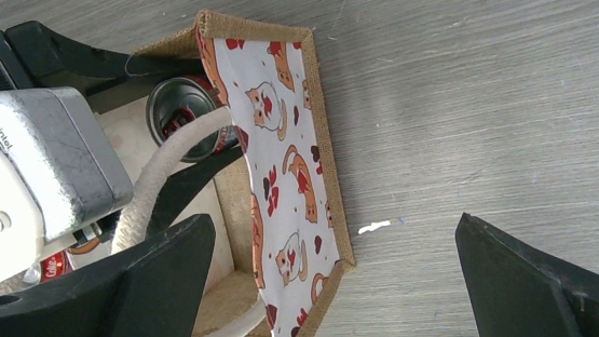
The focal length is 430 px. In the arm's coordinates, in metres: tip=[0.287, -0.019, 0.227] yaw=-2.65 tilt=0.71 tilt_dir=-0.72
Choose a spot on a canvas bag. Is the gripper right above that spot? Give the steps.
Canvas bag: pixel (241, 41)
Spot straight below the gripper: (412, 138)
Gap right in the image ≈ -0.092 m
Gap up in the image ≈ 0.072 m
Image right, in the arm's axes = (cos(yaw), sin(yaw)) = (cos(-2.65), sin(-2.65)) = (-0.882, -0.472)
Image up, in the arm's axes = (-sin(yaw), cos(yaw)) = (0.472, -0.882)
Move = gap right × image right + gap up × image up = -0.092 × (-0.882, -0.472) + 0.072 × (0.472, -0.882) = (0.115, -0.020) m
Goal = tip + move = (0.287, -0.019) + (0.115, -0.020) = (0.402, -0.039) m
Distance to move = √(0.115² + (-0.020)²) = 0.117 m
Lined up (within 0.02 m)? 0.117 ≥ 0.02, so no
